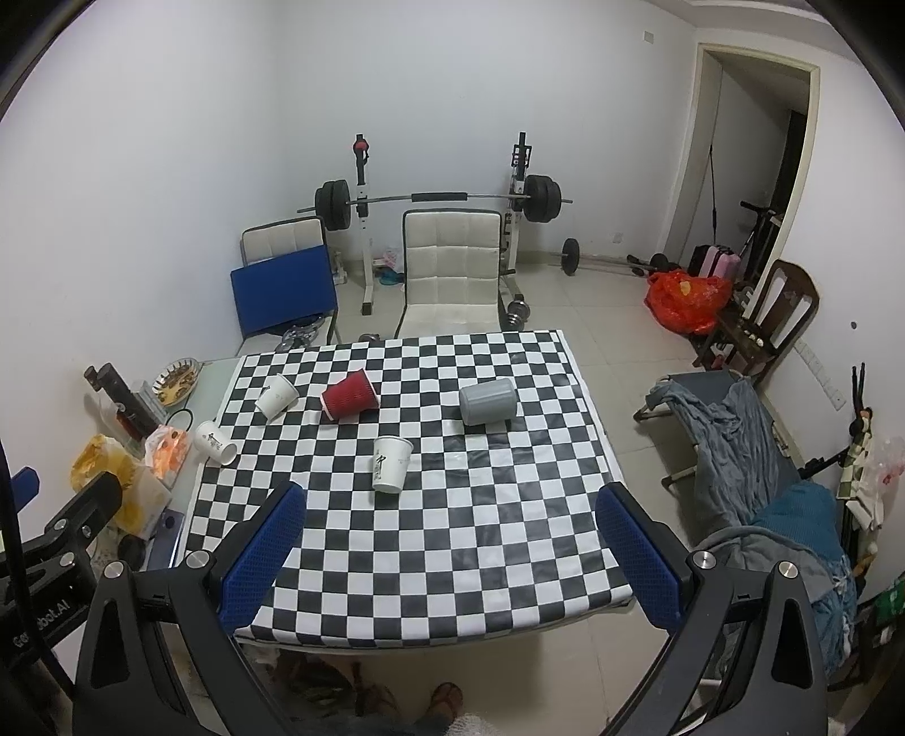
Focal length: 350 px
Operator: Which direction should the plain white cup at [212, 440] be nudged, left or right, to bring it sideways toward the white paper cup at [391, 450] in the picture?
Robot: right
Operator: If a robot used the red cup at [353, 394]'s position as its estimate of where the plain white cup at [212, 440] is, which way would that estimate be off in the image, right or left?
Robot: right
